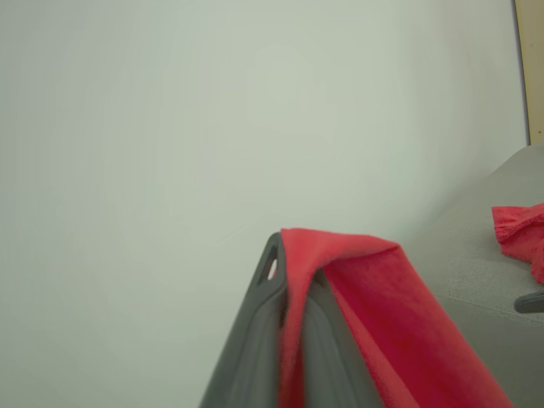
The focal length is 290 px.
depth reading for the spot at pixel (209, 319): 71.4 cm
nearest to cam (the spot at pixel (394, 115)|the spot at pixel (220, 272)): the spot at pixel (220, 272)
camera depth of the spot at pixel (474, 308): 49.7 cm
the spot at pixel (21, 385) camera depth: 53.7 cm
